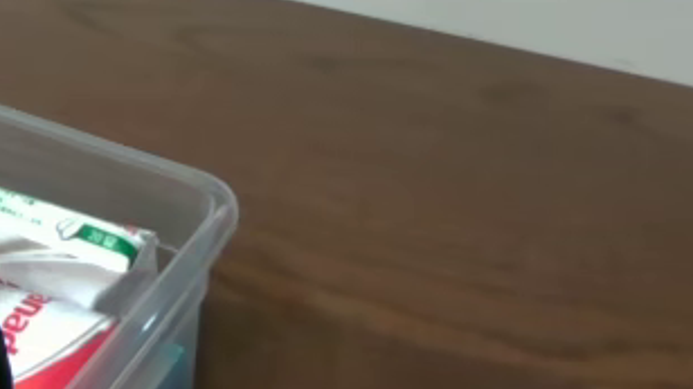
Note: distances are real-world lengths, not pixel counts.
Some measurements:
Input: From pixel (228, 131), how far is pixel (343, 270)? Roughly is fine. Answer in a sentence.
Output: As the crow flies, pixel (228, 131) to pixel (343, 270) is 5 in.
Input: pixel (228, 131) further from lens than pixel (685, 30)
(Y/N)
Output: N
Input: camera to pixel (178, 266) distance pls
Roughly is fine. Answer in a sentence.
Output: The z-distance from the camera to pixel (178, 266) is 9 in.
